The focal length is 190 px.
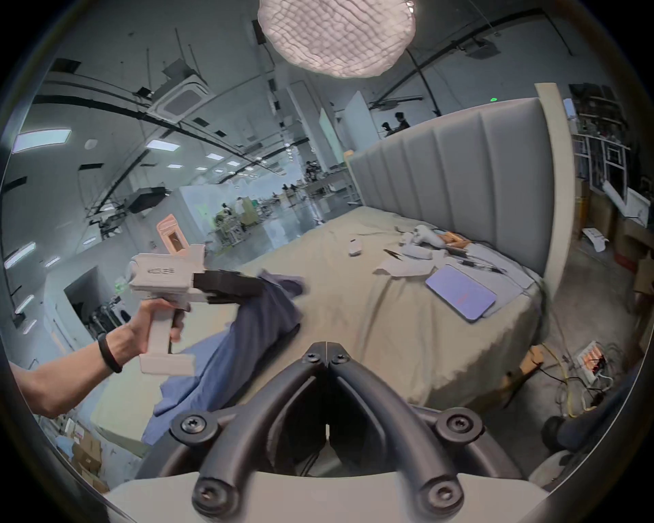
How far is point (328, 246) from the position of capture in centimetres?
88.2

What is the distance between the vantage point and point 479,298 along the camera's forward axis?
0.305m

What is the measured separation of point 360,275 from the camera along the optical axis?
0.571 m

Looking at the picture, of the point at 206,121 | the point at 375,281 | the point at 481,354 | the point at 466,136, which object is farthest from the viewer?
the point at 206,121

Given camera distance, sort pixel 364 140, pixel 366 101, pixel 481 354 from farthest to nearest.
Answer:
pixel 364 140 → pixel 366 101 → pixel 481 354

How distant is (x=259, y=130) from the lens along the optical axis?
6.273 m

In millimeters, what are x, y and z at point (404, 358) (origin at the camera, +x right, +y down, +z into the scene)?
(134, 168, 294)

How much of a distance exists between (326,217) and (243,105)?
20.029ft

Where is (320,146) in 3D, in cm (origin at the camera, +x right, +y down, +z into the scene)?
(-21.4, -353.7, 529.7)

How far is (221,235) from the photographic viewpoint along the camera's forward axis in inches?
236.09

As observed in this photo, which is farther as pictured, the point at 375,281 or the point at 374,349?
the point at 375,281

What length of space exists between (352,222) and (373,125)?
2.126 metres

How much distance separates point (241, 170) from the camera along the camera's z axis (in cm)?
652.0

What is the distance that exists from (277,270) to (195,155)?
7853mm

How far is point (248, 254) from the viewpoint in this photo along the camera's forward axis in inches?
152.08

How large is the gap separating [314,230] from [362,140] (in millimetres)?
2620

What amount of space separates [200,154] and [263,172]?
8.943 ft

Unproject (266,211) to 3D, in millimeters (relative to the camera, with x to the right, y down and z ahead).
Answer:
(-2212, -1802, 6645)

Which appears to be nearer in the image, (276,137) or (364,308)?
(364,308)

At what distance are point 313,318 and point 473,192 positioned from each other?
53.1 centimetres

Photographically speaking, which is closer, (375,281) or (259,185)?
(375,281)

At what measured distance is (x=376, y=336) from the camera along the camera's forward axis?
361 mm

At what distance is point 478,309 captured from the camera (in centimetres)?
28.9
